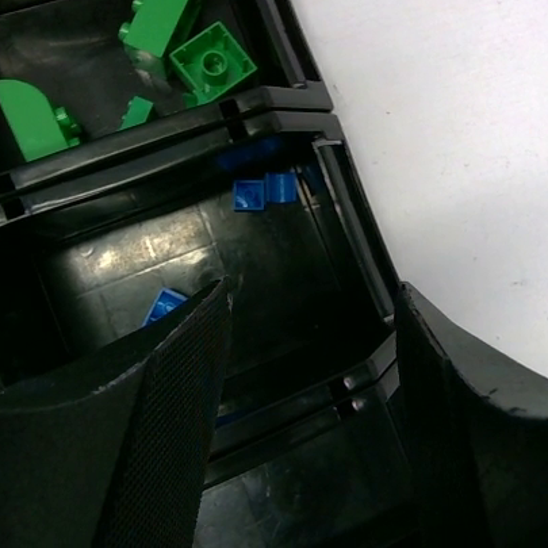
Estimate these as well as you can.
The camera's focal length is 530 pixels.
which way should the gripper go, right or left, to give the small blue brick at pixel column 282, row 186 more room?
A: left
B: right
B
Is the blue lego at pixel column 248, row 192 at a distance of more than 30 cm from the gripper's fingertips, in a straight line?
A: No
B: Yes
A
